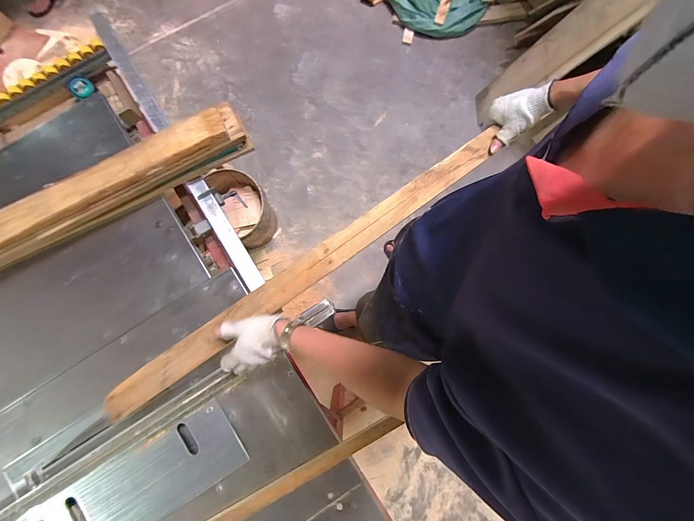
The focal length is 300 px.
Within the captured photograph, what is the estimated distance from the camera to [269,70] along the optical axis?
4.823 ft

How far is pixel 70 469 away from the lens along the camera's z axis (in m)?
0.621

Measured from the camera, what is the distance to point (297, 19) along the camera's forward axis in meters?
1.452

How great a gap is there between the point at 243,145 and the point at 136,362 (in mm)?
571

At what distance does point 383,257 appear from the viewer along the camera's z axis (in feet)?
4.612

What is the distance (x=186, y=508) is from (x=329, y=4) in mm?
1986

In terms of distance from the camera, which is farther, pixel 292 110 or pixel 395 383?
pixel 292 110

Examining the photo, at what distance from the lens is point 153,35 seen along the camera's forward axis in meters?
1.511

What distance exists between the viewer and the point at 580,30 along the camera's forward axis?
981mm

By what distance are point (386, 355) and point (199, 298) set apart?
49.2 cm

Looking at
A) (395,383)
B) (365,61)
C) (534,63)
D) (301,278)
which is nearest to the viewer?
(395,383)

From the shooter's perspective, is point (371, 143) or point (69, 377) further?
point (371, 143)

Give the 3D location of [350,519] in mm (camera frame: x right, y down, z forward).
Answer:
(8, 574, 659)

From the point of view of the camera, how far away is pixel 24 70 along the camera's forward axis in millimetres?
1357

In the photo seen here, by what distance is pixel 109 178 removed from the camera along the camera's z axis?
661 mm

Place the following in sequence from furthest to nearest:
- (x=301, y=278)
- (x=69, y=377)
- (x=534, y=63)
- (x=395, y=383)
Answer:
(x=534, y=63) > (x=69, y=377) > (x=301, y=278) > (x=395, y=383)

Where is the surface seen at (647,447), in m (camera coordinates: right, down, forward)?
(0.121, 0.075, 0.119)

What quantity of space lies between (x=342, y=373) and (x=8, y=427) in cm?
81.4

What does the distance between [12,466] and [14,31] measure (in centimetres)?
199.9

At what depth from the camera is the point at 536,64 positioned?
3.677 ft

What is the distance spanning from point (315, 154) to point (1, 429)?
1.338 metres

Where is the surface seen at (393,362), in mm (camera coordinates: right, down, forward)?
(66, 148, 428)

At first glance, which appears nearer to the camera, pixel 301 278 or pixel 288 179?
pixel 301 278
